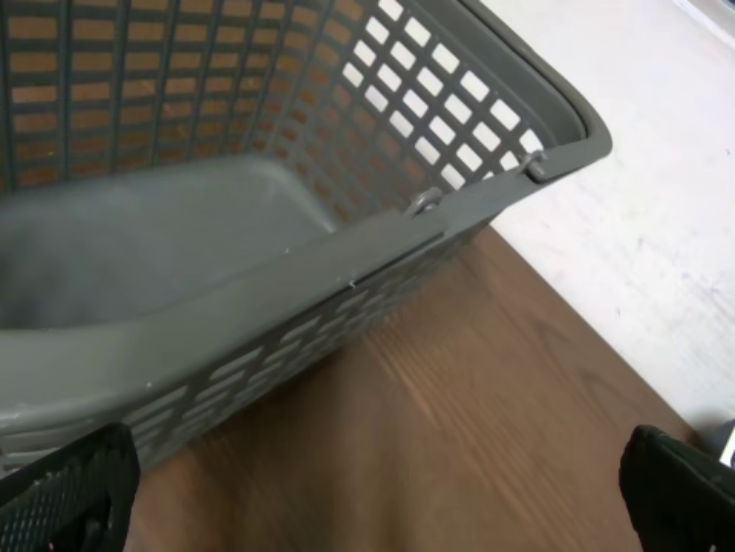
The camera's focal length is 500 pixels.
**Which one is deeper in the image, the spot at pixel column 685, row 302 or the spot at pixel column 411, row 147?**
spot at pixel column 685, row 302

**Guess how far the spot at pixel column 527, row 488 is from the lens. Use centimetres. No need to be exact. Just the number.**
47

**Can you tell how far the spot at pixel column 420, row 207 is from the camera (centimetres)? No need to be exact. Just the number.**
17

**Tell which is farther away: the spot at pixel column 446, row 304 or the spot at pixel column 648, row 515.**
spot at pixel column 446, row 304

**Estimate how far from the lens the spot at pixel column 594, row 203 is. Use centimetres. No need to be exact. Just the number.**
66

